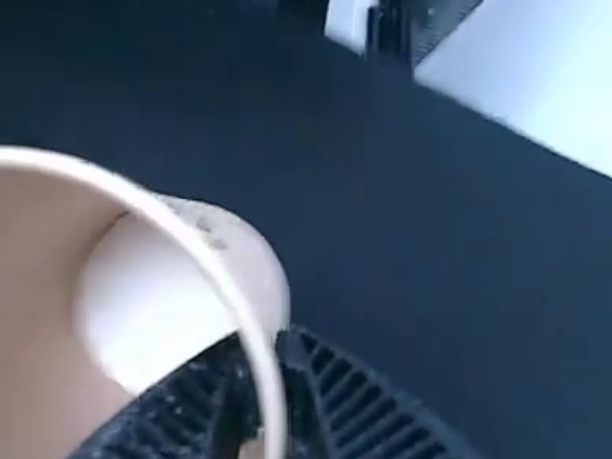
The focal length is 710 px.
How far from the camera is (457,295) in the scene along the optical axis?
1.215ft

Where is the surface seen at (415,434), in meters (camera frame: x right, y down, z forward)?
(0.017, 0.031, 0.106)

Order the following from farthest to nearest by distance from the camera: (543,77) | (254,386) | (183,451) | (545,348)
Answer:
(543,77), (545,348), (254,386), (183,451)

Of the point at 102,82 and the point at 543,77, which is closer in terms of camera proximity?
the point at 102,82

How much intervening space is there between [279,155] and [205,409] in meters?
0.257

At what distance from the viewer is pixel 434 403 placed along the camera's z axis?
341 mm

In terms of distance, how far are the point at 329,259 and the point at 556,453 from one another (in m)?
0.152

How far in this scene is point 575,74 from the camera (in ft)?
2.354

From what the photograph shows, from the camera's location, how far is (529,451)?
1.146 ft

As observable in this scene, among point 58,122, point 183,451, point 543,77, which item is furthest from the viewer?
point 543,77

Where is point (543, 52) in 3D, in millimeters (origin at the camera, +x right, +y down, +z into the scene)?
(256, -190, 766)

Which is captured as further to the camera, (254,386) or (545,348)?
(545,348)

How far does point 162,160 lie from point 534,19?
0.597 m

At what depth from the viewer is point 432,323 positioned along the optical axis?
1.174 feet

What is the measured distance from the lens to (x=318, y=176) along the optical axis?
14.38 inches

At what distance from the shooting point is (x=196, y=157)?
0.343 metres

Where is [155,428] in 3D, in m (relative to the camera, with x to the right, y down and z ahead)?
(-0.022, 0.029, 0.105)

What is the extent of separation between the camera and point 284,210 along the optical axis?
350 millimetres

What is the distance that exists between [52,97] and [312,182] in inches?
4.98

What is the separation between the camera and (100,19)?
13.66 inches

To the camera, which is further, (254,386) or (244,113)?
(244,113)

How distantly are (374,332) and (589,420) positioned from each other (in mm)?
129
